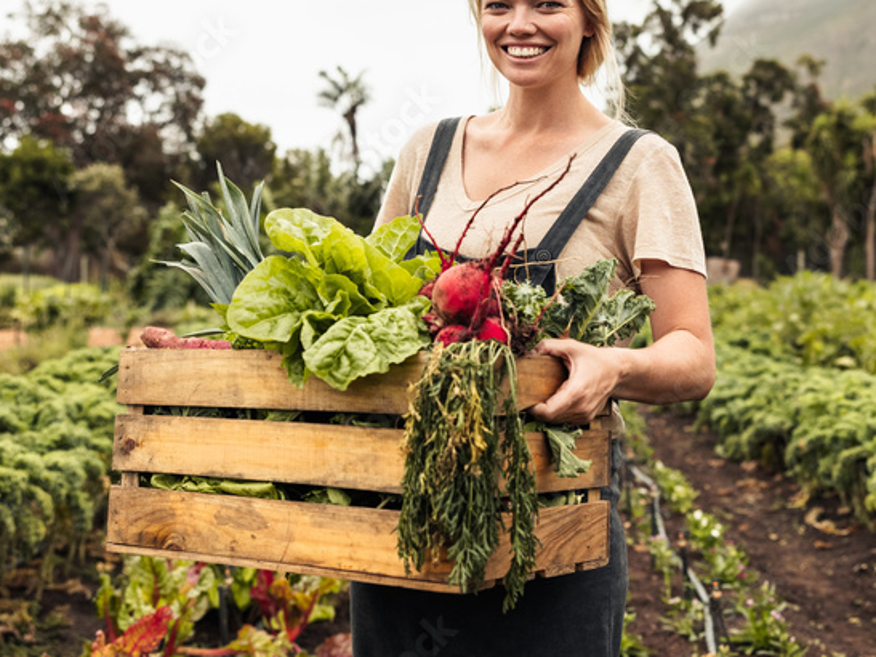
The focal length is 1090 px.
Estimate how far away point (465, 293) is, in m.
1.514
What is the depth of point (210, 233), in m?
1.931
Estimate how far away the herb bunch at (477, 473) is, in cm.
139.7
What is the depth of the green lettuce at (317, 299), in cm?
161.8
